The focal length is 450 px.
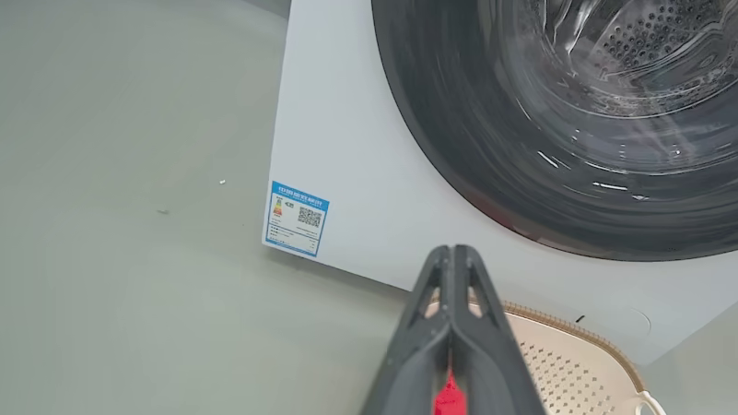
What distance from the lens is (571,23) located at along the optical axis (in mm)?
388

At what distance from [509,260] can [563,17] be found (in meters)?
0.269

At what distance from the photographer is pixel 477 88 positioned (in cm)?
39.3

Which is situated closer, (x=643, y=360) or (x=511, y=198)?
(x=511, y=198)

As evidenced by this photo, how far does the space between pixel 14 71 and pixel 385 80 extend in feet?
2.103

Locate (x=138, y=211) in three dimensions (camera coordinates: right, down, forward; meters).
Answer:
(-0.290, 0.007, 0.625)

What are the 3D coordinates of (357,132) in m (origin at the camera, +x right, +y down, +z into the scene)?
(-0.008, -0.074, 0.460)

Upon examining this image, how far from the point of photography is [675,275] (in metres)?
0.470

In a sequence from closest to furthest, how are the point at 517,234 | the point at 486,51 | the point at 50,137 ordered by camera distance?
the point at 486,51 → the point at 517,234 → the point at 50,137

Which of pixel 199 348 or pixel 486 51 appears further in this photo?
pixel 199 348

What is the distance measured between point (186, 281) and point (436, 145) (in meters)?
0.350

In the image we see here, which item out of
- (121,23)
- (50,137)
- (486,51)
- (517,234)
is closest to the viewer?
(486,51)

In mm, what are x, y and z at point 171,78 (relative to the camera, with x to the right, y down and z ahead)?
(-331, -219, 846)

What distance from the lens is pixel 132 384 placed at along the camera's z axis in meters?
0.468

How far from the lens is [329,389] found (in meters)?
0.513

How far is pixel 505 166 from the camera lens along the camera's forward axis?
0.415 m

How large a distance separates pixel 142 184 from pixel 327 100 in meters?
0.346

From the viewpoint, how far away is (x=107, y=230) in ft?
1.947

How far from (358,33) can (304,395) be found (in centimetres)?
37.7

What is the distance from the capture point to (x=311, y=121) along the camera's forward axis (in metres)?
0.468

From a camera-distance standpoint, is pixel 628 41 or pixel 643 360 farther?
pixel 643 360

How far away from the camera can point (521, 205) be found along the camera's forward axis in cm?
42.9

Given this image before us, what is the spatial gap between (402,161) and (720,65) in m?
0.318
